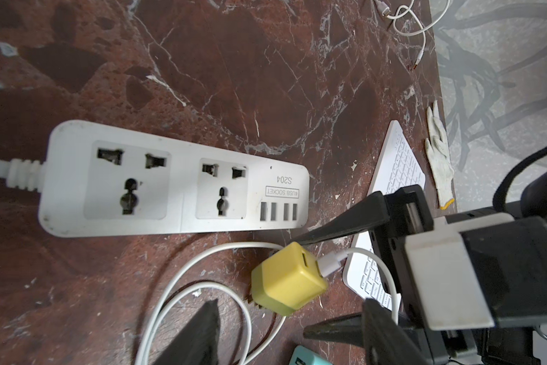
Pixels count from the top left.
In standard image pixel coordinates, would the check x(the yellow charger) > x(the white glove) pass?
no

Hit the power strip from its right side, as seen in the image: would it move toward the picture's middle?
no

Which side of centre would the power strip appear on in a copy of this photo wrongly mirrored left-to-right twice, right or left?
left

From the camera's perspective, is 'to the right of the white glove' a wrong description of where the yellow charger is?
yes

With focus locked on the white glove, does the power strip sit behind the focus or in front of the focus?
in front of the focus

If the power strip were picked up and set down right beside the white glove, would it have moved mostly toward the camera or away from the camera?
away from the camera

